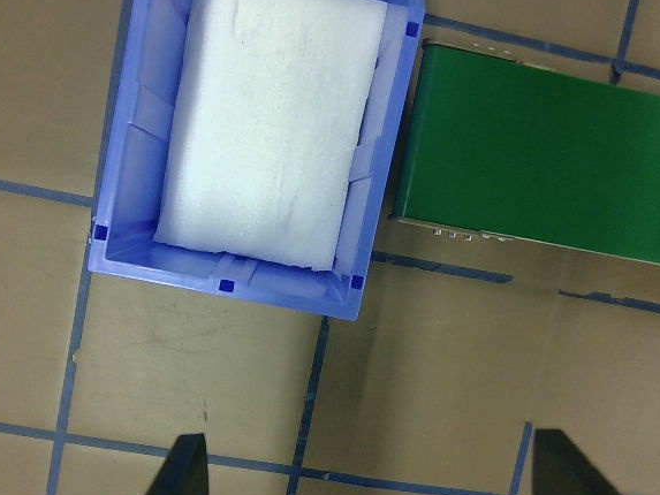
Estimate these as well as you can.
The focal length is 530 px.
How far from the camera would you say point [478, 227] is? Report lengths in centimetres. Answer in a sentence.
The range from the camera to point [478, 227] is 47.5 cm.
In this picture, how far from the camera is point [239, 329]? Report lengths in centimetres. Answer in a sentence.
The distance between the lens and point [239, 329] is 53.6 cm.
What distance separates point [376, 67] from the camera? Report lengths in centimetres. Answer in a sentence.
Seen from the camera, point [376, 67] lies at a depth of 49.3 cm.
